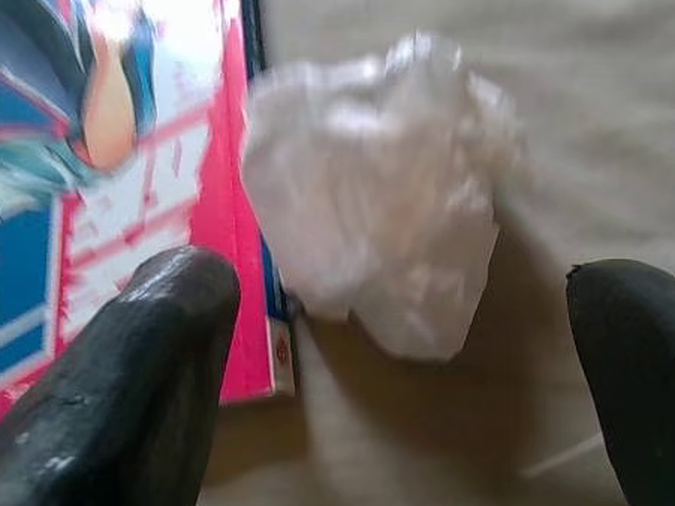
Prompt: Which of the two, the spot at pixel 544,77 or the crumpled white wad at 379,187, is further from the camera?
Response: Farther: the spot at pixel 544,77

